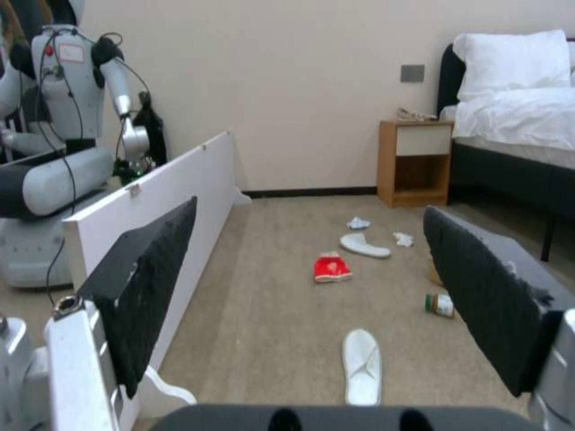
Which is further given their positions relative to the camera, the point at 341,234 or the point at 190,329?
the point at 341,234

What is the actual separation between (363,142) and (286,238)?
998 mm

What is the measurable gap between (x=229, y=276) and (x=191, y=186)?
0.340 metres

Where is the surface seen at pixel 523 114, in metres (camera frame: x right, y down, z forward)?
(1.151, -0.369, 1.412)

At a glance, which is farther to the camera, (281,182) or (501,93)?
(281,182)

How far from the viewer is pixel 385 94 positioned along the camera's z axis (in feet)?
7.208

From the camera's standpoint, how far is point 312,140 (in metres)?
2.238

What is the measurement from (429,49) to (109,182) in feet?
7.346

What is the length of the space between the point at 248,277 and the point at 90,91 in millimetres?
1014

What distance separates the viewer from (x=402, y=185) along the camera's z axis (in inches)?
84.04

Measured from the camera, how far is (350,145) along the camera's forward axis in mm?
2256

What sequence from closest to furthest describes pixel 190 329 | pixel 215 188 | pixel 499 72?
pixel 190 329
pixel 215 188
pixel 499 72

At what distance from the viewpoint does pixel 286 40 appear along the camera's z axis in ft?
6.840

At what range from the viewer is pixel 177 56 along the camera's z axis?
6.787ft

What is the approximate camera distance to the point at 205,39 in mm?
2054

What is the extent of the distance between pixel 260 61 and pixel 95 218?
1.762m

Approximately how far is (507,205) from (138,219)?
87.83 inches

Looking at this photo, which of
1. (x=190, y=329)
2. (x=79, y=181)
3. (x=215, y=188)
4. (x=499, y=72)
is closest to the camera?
(x=190, y=329)

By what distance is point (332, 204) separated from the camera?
6.972 feet

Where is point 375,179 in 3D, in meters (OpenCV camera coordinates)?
(0.704, -0.212, 2.315)

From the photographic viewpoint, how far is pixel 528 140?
135.4cm

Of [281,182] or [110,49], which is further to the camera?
[281,182]

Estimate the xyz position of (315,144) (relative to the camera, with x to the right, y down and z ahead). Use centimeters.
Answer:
(22.3, -40.5, 224.5)
